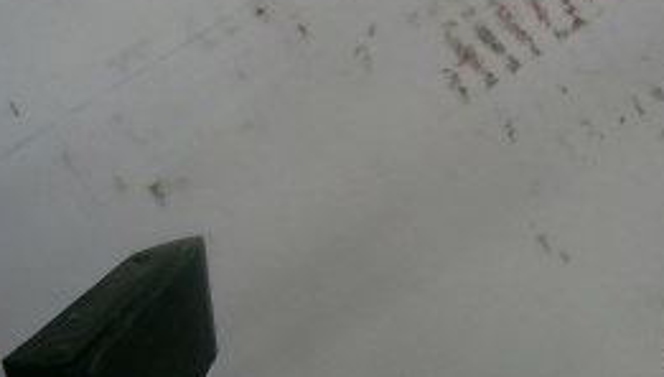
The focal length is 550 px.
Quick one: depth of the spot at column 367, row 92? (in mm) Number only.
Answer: 210
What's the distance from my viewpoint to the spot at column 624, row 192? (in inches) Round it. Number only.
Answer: 8
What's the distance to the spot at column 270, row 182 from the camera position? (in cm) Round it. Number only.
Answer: 21
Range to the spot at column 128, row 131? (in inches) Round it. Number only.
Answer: 8
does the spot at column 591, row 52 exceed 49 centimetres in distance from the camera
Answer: No.
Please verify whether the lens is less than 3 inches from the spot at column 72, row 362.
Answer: Yes.
